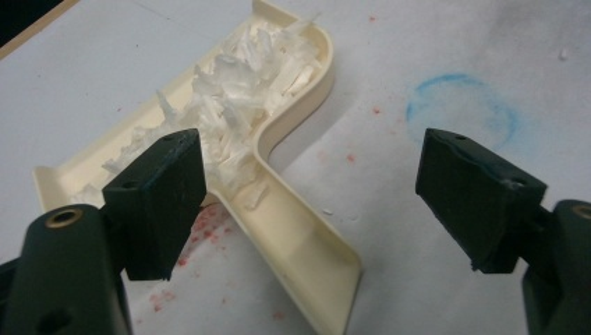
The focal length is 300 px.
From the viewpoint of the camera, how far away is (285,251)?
130 millimetres

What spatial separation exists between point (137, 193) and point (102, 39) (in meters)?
0.271

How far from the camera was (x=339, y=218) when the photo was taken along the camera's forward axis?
13.1 cm

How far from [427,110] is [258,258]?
10.5cm

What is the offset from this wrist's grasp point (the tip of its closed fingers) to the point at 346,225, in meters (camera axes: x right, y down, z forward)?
(0.017, 0.029, 0.021)

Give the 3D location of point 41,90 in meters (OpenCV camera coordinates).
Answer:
(-0.216, -0.066, 0.255)

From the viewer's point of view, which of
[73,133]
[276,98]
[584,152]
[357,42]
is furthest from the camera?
[73,133]

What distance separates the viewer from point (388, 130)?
146mm

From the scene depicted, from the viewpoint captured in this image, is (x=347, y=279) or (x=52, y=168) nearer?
(x=347, y=279)

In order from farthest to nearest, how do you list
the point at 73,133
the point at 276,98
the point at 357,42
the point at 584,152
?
the point at 73,133 → the point at 357,42 → the point at 276,98 → the point at 584,152

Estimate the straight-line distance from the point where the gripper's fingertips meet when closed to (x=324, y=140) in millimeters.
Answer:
47

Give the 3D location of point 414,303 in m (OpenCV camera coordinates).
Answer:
(0.043, 0.049, 0.108)

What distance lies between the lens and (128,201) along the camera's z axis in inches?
2.71

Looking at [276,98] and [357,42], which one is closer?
[276,98]

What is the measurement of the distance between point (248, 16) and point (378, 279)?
20.2 cm

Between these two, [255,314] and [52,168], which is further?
[52,168]

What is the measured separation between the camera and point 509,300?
0.332 feet

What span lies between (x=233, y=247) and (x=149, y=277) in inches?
2.50

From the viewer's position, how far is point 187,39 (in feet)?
0.760

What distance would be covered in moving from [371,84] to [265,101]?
0.188 feet

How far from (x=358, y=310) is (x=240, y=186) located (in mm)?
74

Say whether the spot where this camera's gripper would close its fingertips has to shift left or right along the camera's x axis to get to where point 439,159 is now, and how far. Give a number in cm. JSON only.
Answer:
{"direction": "right", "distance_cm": 3.9}

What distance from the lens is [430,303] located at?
10.7 centimetres

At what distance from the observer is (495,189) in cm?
7.1

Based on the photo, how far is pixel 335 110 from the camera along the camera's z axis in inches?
6.29

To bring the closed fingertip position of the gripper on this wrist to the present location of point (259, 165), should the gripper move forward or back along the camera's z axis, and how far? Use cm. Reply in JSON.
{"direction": "forward", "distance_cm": 3.7}

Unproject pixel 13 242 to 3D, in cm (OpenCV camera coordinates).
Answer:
(-16.7, 4.4, 17.7)
